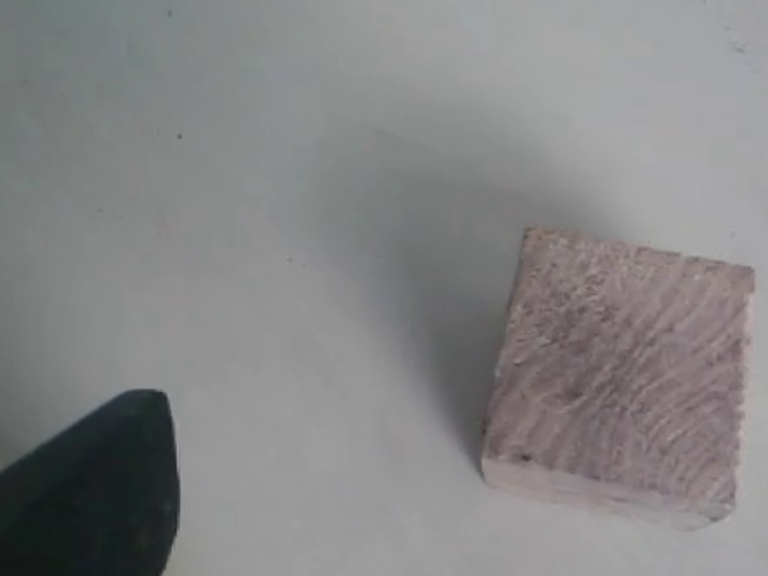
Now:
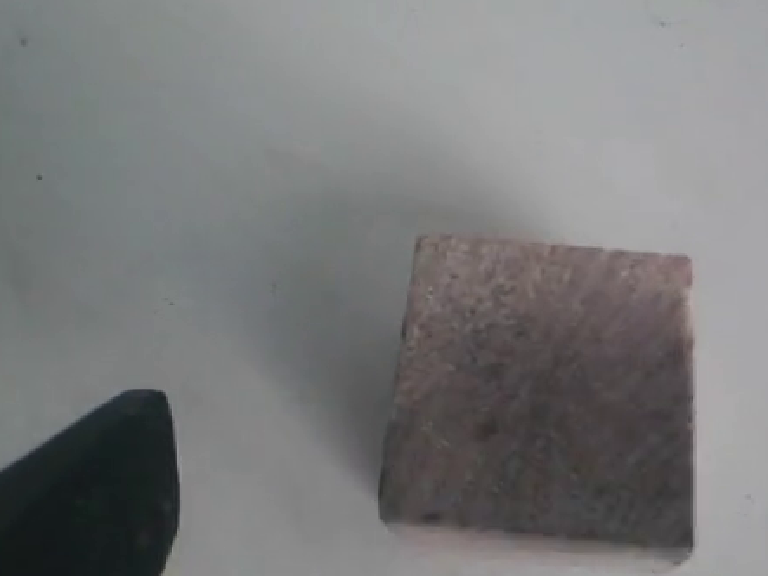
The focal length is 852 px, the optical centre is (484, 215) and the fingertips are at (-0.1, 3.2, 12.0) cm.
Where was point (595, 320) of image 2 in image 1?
[670, 313]
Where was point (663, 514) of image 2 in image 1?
[713, 476]
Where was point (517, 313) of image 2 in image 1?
[605, 301]
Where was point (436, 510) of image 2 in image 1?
[528, 453]
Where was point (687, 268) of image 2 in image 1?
[751, 277]
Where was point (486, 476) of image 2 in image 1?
[571, 430]
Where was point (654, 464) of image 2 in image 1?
[709, 436]
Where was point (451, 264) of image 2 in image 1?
[552, 254]
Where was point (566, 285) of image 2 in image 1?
[648, 282]
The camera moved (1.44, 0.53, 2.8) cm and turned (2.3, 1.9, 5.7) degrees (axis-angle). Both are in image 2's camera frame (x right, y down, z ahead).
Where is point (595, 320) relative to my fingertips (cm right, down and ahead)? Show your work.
Match in image 1: (670, 313)
Lens distortion: small
With the camera's turn undone = (670, 313) rotated by (-2.3, -1.9, -5.7) degrees = (652, 329)
Parallax in x = 652 - 595 = 57 px
Pixels from centre = 652 - 484 = 168 px
Depth = (focal length * move right - pixels from centre * move ahead) / parallax = (852 * 1.44 - 168 * 2.8) / 57 = (1226.88 - 470.4) / 57 = 756.48 / 57 = 13.3 cm
Right of the camera = (x - centre x) * depth / focal length = (595 - 484) * 13.3 / 852 = 1.7 cm
Down from the camera = (y - centre y) * depth / focal length = (320 - 215) * 13.3 / 852 = 1.6 cm
From the fingertips = (right, down, depth) - fingertips = (1.7, 1.6, 13.3) - (-0.1, 3.2, 12.0) = (1.8, -1.6, 1.3) cm
If I closed now, would that point be between the fingertips? no
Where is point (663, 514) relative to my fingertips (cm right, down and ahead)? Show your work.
Match in image 1: (713, 476)
Lens distortion: small
With the camera's turn undone = (713, 476) rotated by (-2.3, -1.9, -5.7) degrees = (712, 488)
Parallax in x = 712 - 663 = 49 px
Pixels from centre = 712 - 484 = 228 px
Depth = (focal length * move right - pixels from centre * move ahead) / parallax = (852 * 1.44 - 228 * 2.8) / 49 = (1226.88 - 638.4) / 49 = 588.48 / 49 = 12.0 cm
Right of the camera = (x - centre x) * depth / focal length = (663 - 484) * 12.0 / 852 = 2.5 cm
Down from the camera = (y - centre y) * depth / focal length = (514 - 215) * 12.0 / 852 = 4.2 cm
From the fingertips = (right, down, depth) - fingertips = (2.5, 4.2, 12.0) - (-0.1, 3.2, 12.0) = (2.6, 1.0, 0.0) cm
If I closed now, would that point be between the fingertips? maybe
